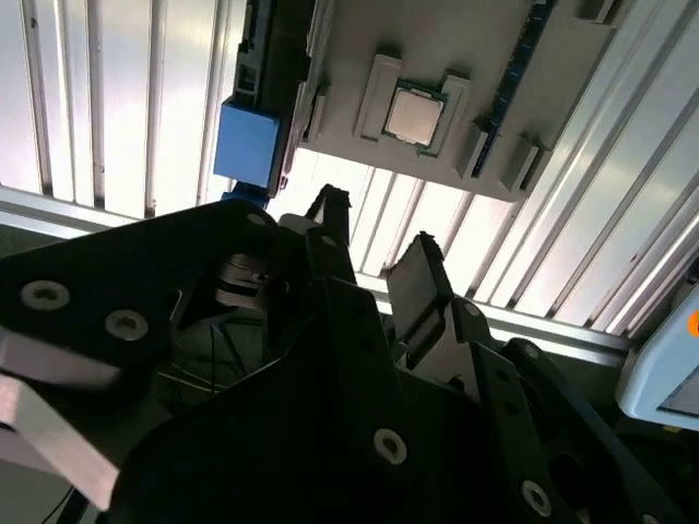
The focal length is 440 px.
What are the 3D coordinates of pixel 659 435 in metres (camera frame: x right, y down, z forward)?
(0.339, 0.191, 0.466)

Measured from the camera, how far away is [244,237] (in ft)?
0.33

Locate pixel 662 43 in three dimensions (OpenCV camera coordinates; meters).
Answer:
(0.203, -0.140, 0.276)

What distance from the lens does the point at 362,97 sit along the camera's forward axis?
0.29m

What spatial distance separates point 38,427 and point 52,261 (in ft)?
0.09

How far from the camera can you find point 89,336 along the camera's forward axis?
0.06 metres

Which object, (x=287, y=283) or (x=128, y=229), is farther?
(x=287, y=283)

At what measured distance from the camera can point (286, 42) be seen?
0.14m

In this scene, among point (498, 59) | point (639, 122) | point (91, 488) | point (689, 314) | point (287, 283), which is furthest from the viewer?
point (689, 314)

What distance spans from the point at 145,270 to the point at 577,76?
303 millimetres

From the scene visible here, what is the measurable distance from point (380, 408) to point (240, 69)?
0.12 metres

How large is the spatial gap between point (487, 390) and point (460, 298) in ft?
0.14

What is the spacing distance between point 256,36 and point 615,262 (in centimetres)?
35.0

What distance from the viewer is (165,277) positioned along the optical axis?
0.08 metres

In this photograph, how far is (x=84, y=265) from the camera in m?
0.07

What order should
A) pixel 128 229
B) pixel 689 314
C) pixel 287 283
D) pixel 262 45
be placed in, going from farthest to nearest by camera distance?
pixel 689 314 > pixel 262 45 > pixel 287 283 > pixel 128 229

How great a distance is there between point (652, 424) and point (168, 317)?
21.63 inches

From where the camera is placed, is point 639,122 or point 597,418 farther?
point 639,122

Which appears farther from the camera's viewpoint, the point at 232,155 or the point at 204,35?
the point at 204,35

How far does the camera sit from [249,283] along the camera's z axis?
0.11m

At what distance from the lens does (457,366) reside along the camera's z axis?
10.2cm

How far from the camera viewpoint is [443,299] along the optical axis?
12.4 centimetres

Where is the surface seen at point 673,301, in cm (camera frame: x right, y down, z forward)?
(28.5, 3.7, 37.5)
